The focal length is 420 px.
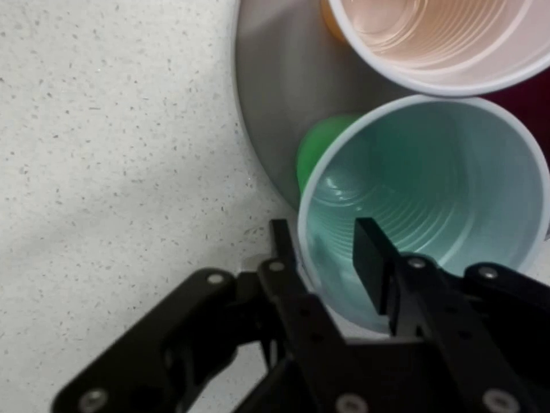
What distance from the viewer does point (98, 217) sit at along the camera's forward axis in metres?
0.265

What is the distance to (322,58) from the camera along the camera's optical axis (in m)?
0.244

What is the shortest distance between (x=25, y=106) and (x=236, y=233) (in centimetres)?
14.9

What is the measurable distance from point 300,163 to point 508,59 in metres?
0.117

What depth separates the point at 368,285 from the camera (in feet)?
0.517

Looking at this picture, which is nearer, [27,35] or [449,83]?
[449,83]

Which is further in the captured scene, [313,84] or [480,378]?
[313,84]

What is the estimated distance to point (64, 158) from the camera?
0.251 m

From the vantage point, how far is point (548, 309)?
0.358 ft

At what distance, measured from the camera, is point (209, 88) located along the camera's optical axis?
0.815 ft

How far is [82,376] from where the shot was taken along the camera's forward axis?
8.4cm

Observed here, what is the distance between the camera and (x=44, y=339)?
0.290 m

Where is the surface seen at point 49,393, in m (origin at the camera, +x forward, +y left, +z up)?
(0.304, 0.169, -0.140)

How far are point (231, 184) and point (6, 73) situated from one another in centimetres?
14.6

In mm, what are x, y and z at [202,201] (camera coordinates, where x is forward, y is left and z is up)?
(268, 47, 4)

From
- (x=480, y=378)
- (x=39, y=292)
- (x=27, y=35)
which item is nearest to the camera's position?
(x=480, y=378)

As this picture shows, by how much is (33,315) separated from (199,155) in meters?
0.164

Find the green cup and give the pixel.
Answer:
[427, 149]
